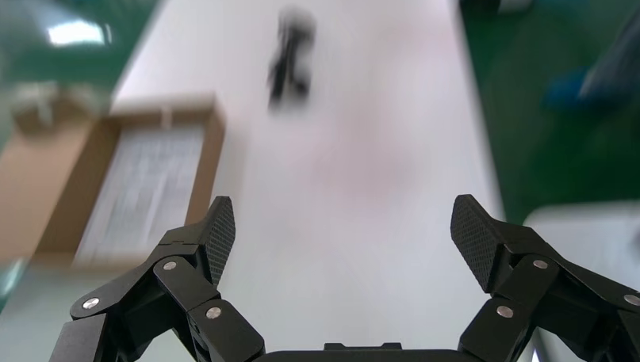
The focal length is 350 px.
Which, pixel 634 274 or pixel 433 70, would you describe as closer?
pixel 634 274

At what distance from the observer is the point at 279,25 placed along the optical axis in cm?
58.9

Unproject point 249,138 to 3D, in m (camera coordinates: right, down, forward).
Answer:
(-0.099, -0.060, 0.481)

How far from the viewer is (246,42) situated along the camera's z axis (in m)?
0.579

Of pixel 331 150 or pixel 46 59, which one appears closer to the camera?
pixel 331 150

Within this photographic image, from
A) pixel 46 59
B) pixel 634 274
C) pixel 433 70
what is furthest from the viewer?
pixel 46 59

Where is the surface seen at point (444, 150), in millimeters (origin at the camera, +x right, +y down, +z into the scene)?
(156, -39, 434)

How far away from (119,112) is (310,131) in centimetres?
29.1

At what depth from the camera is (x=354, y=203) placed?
41.6 centimetres

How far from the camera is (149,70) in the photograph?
57.9 centimetres

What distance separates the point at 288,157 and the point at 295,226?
10.0 cm

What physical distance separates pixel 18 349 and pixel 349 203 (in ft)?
1.352

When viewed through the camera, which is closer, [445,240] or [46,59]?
[445,240]

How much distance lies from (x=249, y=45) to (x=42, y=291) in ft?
1.487

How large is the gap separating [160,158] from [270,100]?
17.6 centimetres

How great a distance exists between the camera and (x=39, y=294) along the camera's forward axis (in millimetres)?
414

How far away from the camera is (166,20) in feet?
2.096

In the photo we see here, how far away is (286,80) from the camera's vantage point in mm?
524

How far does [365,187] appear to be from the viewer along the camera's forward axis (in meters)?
0.424

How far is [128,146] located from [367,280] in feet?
1.298

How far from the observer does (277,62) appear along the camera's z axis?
0.546m

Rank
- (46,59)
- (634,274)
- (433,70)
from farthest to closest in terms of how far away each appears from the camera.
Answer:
(46,59) > (433,70) > (634,274)

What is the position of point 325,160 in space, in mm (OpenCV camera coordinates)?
(7, -27, 449)
